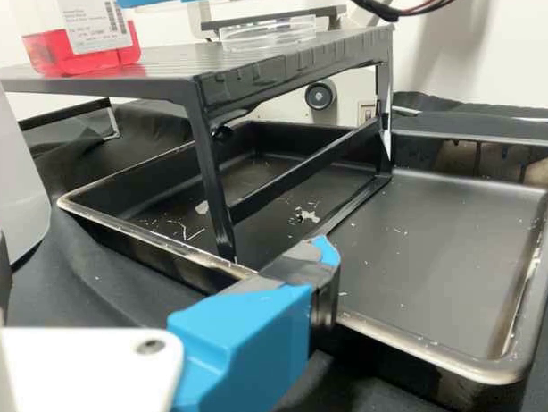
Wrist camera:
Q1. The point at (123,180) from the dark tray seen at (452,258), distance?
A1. around 31.7 centimeters

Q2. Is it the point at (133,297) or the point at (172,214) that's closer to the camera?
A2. the point at (133,297)

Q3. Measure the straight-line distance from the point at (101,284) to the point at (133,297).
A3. around 2.6 centimeters

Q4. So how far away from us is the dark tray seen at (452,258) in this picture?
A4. around 29.1 centimeters

